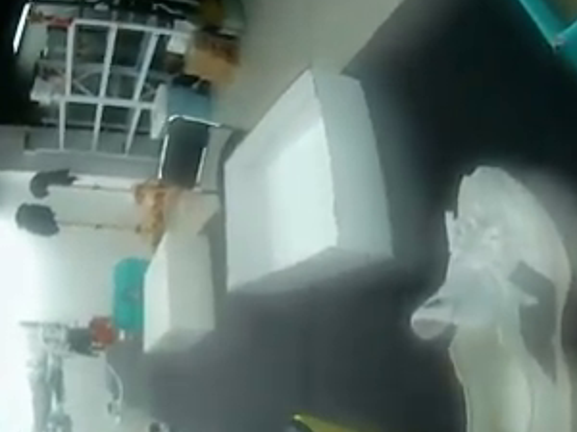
Question: How far into the scene is the point at (x=406, y=139), counting from the camera?
1) 0.19 m
2) 0.32 m
3) 0.55 m
Answer: 3

Question: The point at (x=120, y=41) — depth?
1) 2.09 m
2) 1.20 m
3) 0.69 m
4) 3.62 m
Answer: 4

Question: Which one's nearer, the point at (x=220, y=45) or the point at (x=241, y=181)?
1) the point at (x=241, y=181)
2) the point at (x=220, y=45)
Answer: 1

Question: What distance separates the point at (x=39, y=275) from the camera?
1) 2.20 m
2) 3.87 m
Answer: 2

Question: The point at (x=181, y=381) — depth?
1) 0.72 m
2) 1.33 m
Answer: 2

Question: In this image, is the point at (x=497, y=267) over 0.1 m away from the camera?
1) Yes
2) No
Answer: 1

